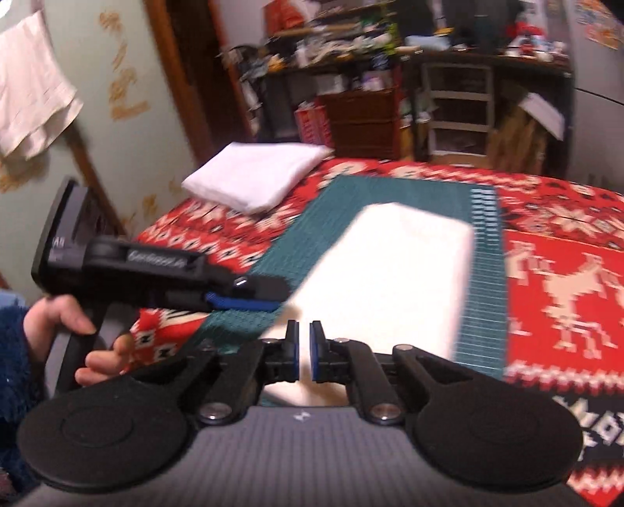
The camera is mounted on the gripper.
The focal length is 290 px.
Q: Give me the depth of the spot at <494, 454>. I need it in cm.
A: Its depth is about 3.5 cm.
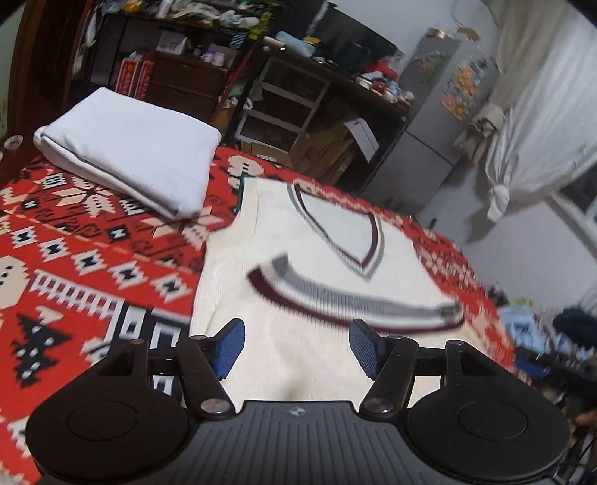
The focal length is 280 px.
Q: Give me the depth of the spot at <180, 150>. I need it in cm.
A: Its depth is about 34.0 cm.
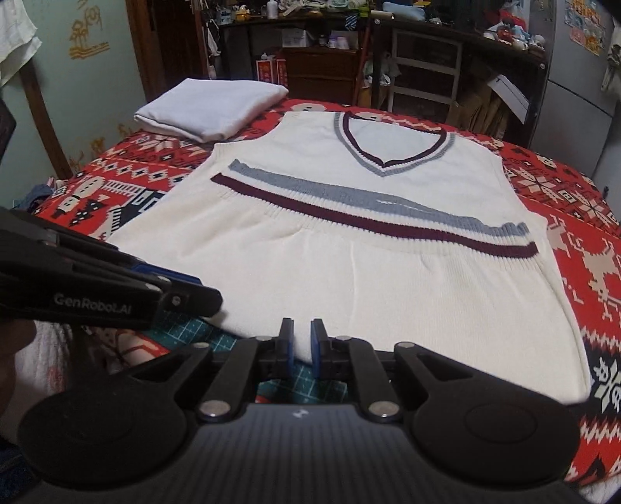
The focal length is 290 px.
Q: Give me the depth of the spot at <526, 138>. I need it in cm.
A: Its depth is about 112.2 cm.
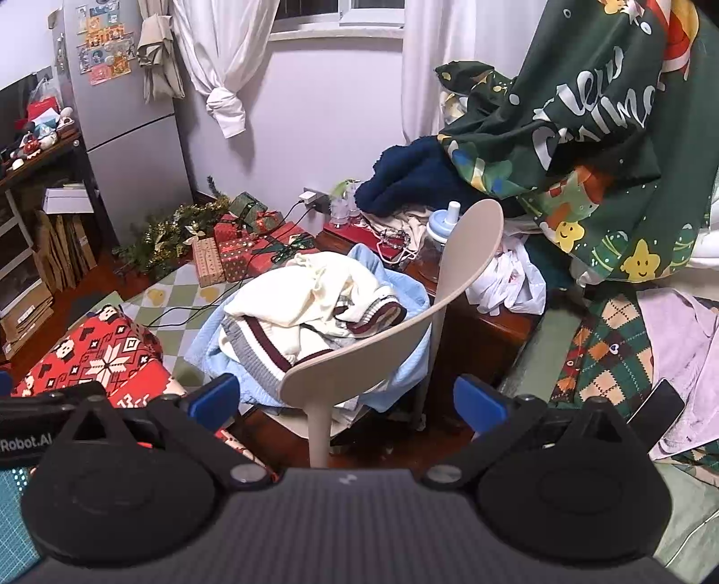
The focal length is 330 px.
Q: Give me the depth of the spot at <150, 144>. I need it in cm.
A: Its depth is about 130.2 cm.
